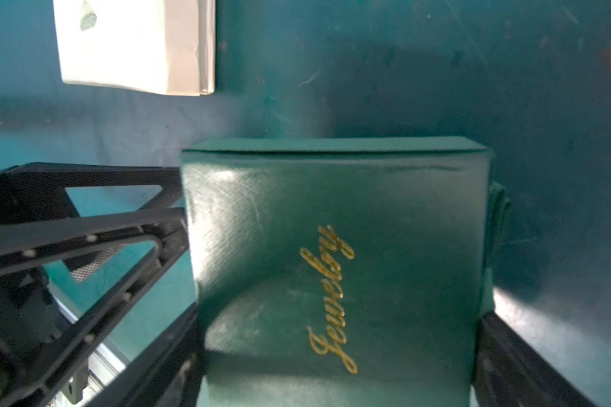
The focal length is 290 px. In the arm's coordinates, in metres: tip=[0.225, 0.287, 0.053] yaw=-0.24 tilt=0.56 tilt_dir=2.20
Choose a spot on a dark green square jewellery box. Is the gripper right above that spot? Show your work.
Dark green square jewellery box: at (345, 236)
Where the gripper would land: (344, 327)
Error right in the image ≈ 0.006 m
Error up in the image ≈ 0.035 m
Image right, in the arm's axes = (cos(yaw), sin(yaw)) = (cos(-0.24), sin(-0.24)) = (0.971, -0.238)
Image up, in the arm's axes = (-sin(yaw), cos(yaw)) = (0.238, 0.971)
Move = error right × image right + error up × image up = 0.006 × (0.971, -0.238) + 0.035 × (0.238, 0.971) = (0.014, 0.033) m
New position = tip + move = (0.225, 0.287) + (0.014, 0.033) = (0.239, 0.320) m
Length of the move = √(0.014² + 0.033²) = 0.036 m
Lined up (within 0.02 m)? 0.036 ≥ 0.02, so no
